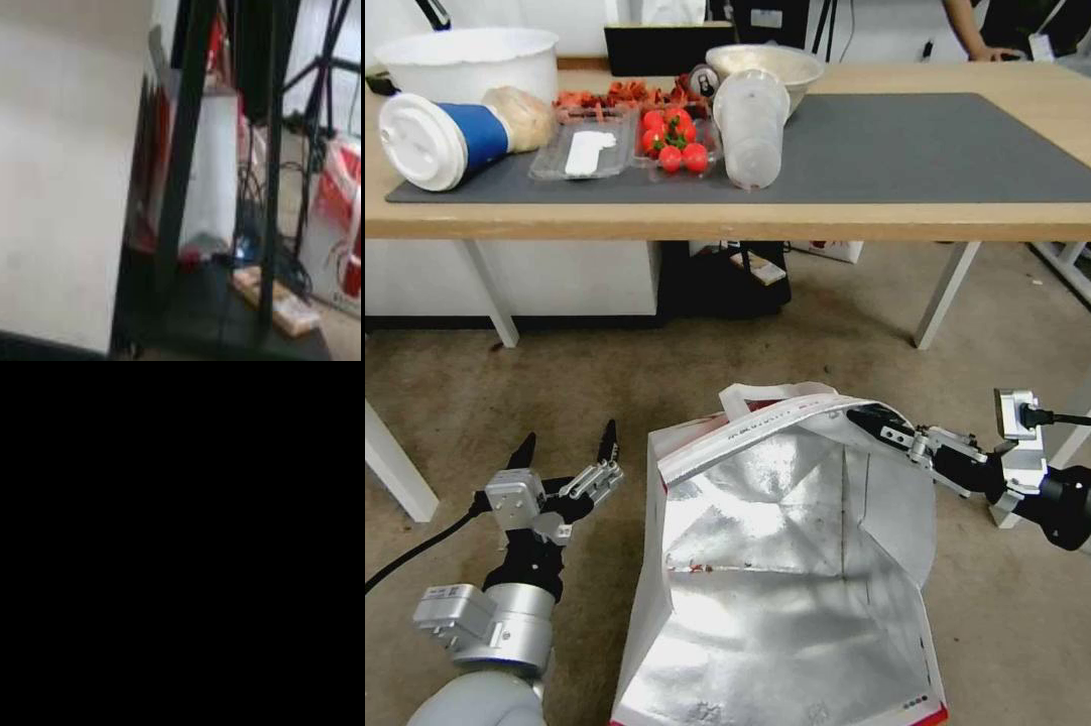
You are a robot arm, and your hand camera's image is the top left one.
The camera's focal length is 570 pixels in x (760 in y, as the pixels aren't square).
Find the distance between the spot at pixel x=257, y=214 and the camera. [mm]
approximately 1464 mm
How do the spot at pixel x=96, y=222 and the black rack seen at x=269, y=176 compare, which is closer to the camera?
the spot at pixel x=96, y=222
Depth estimate for the spot at pixel x=333, y=151, please. [mm]
approximately 1382 mm
How far do you reckon the black rack seen at x=269, y=176 is from the spot at pixel x=333, y=151? [mm]
approximately 422 mm
